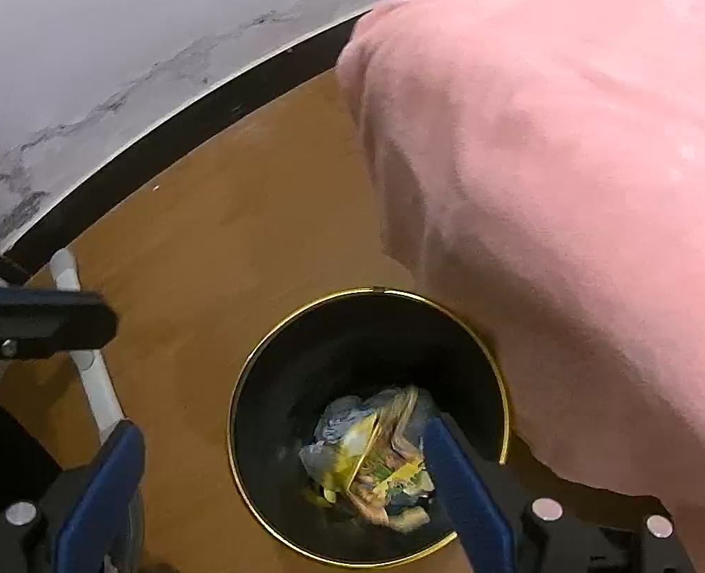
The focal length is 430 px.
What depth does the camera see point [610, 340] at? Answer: 0.223 m
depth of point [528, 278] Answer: 0.260 m
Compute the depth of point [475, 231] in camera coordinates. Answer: 0.289 m
